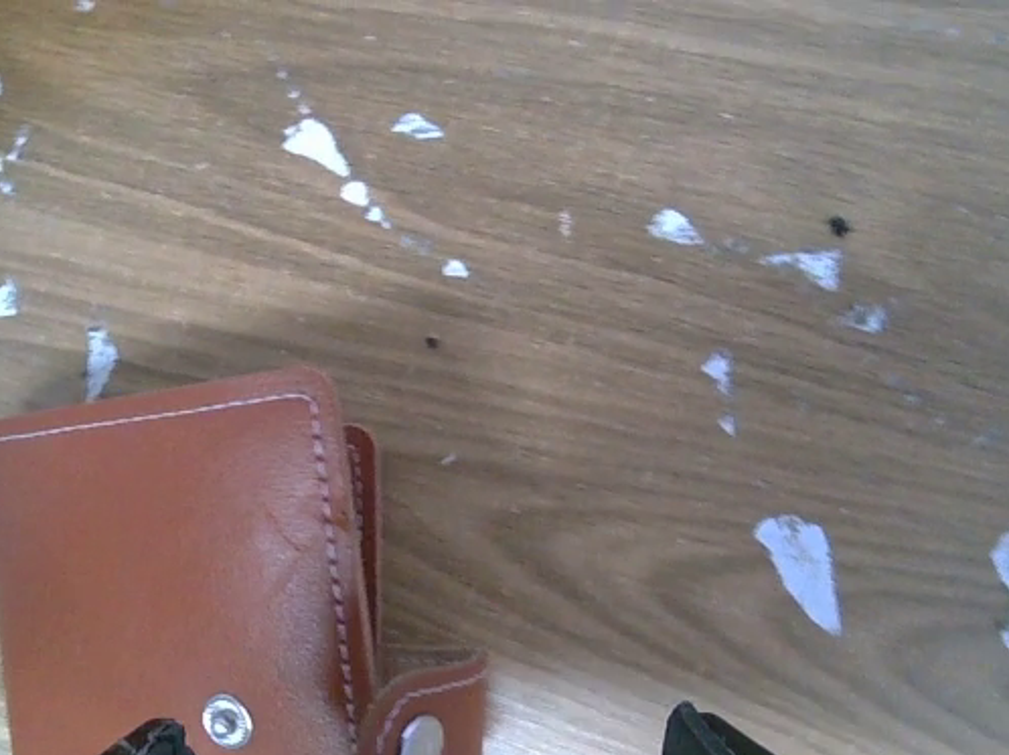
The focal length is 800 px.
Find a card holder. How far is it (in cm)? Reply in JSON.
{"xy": [185, 535], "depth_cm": 12.4}
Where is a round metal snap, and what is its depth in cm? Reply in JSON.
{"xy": [229, 723], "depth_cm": 12.3}
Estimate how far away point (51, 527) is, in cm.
13.5
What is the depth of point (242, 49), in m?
0.147
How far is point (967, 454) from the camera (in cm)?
13.2
